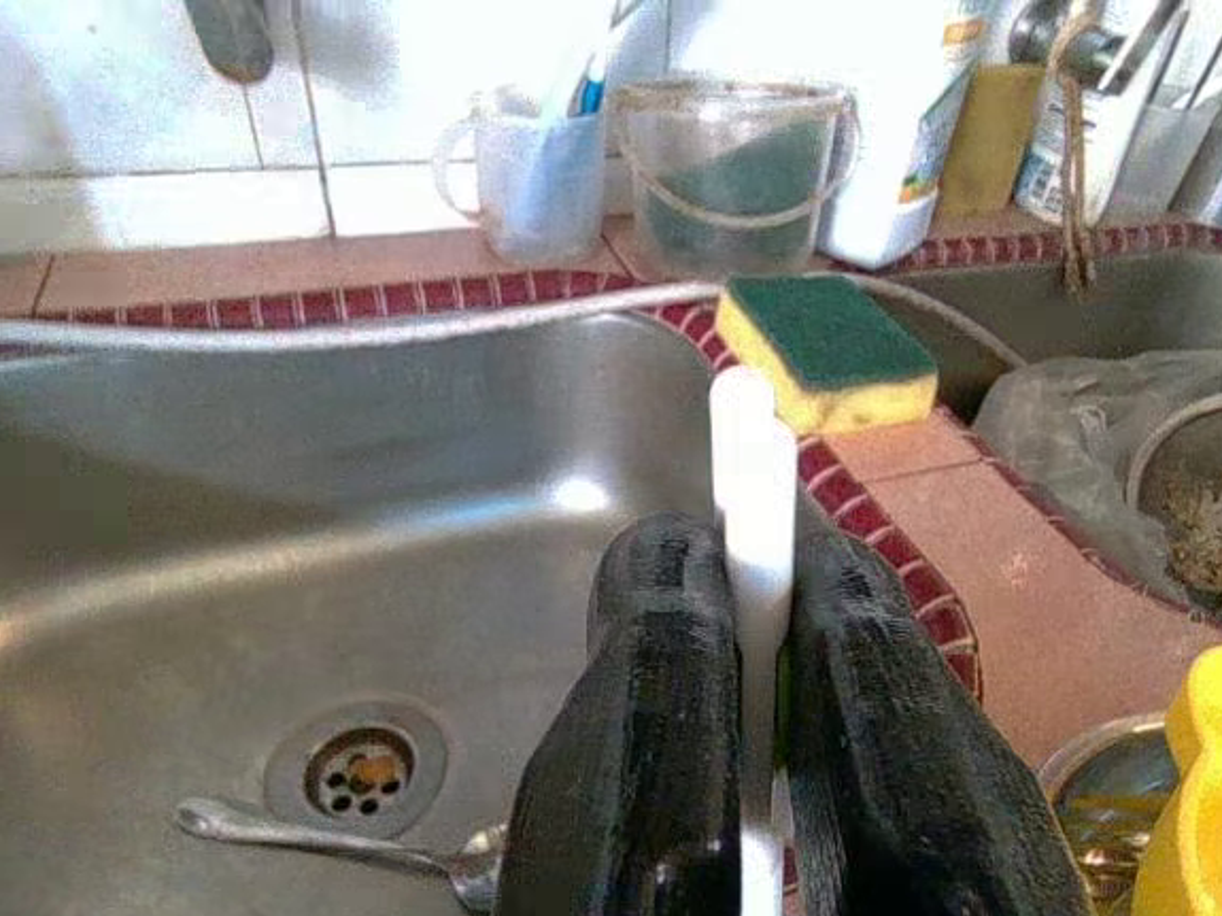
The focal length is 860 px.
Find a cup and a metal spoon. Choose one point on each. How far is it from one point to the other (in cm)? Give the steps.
Cup: pixel (540, 164), depth: about 43.3 cm
Metal spoon: pixel (470, 870), depth: about 38.2 cm
Gap across the image: about 33.7 cm
Depth gap = 43.3 - 38.2 = 5.1 cm
Straight-line distance = sqrt(gap across the image^2 + depth gap^2) = sqrt(33.7^2 + 5.1^2) = 34.1 cm
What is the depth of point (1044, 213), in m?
0.600
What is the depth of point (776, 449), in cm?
8.5
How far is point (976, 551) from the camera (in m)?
0.328
